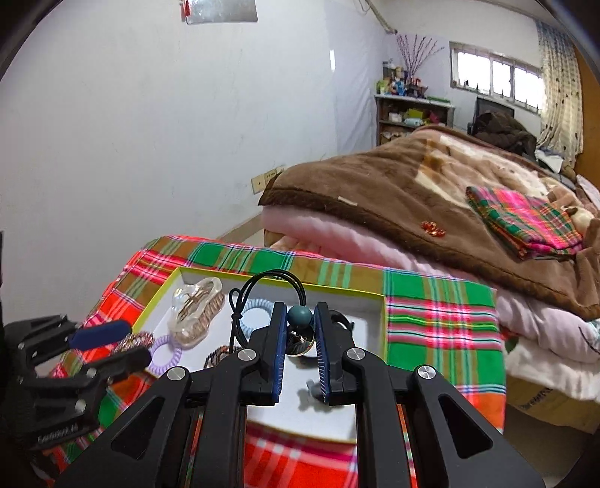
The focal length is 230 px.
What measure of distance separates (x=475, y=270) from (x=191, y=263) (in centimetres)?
47.9

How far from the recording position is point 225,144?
95.9cm

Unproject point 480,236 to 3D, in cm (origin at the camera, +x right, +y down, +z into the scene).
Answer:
(38.3, -3.3, 37.6)

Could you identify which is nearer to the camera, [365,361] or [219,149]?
[365,361]

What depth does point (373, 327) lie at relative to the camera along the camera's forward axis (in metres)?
0.23

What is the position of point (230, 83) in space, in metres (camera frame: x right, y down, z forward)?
(-0.314, -0.775, 0.821)

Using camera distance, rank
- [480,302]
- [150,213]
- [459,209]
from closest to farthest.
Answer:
[480,302] < [459,209] < [150,213]

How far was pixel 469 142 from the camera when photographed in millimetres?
1085

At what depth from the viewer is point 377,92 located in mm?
1722

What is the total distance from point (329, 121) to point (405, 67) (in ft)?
4.30

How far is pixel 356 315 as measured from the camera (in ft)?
0.81

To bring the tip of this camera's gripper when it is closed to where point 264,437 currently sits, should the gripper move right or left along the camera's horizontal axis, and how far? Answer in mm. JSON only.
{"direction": "left", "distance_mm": 32}

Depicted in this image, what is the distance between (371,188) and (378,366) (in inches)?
17.47

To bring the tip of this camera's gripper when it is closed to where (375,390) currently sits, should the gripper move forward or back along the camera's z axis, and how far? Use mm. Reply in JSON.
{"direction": "back", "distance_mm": 70}

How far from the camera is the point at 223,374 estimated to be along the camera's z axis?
0.220 feet

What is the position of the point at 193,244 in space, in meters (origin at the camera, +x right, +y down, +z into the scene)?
(-0.189, -0.013, 0.387)

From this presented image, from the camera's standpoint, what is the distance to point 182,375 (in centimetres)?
6.4

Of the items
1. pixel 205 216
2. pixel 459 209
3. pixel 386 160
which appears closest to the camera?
pixel 459 209

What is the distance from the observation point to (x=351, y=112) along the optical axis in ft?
5.12

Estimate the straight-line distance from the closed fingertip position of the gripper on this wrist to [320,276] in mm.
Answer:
176

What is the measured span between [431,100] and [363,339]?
2.41 meters

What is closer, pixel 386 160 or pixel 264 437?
pixel 264 437

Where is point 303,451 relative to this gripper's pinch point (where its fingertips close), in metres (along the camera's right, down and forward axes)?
(0.003, 0.135, 0.015)

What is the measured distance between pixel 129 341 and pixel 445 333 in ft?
1.00

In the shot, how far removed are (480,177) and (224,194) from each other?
110.8cm

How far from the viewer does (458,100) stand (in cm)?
149.0

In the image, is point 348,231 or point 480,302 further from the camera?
point 348,231
